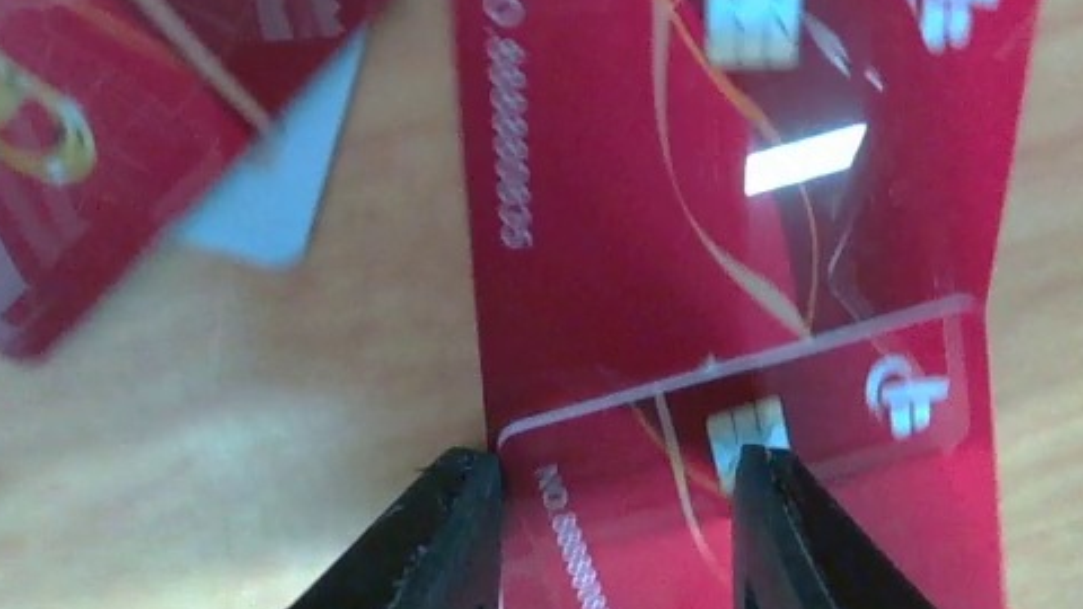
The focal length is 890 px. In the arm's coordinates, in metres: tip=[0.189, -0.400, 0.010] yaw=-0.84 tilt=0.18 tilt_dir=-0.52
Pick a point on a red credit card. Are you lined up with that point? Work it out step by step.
Red credit card: pixel (741, 95)
Going straight down, the gripper lands at: (613, 483)
Error right in the picture ≈ 0.012 m
Error up in the picture ≈ 0.044 m
Picture right, in the arm's axes = (cos(yaw), sin(yaw)) = (cos(-0.84), sin(-0.84)) = (0.667, -0.745)
Picture up, in the arm's axes = (-sin(yaw), cos(yaw)) = (0.745, 0.667)
Move = error right × picture right + error up × picture up = 0.012 × (0.667, -0.745) + 0.044 × (0.745, 0.667) = (0.041, 0.020) m
Target = tip + move = (0.189, -0.400) + (0.041, 0.020) = (0.230, -0.380) m
Length of the move = √(0.041² + 0.020²) = 0.046 m
Lined up (within 0.02 m)? 0.046 ≥ 0.02, so no
